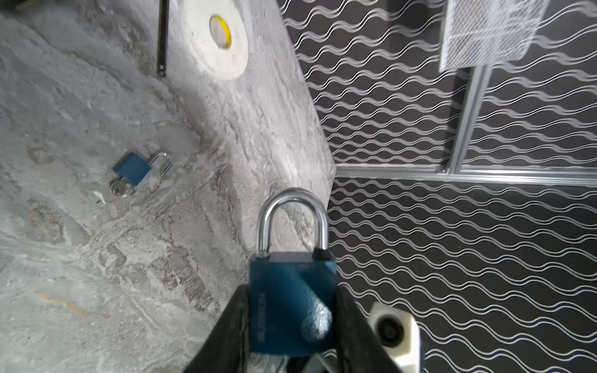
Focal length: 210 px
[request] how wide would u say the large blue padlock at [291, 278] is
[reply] Approximately 1.4 inches.
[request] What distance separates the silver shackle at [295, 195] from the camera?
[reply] Approximately 3.4 inches.
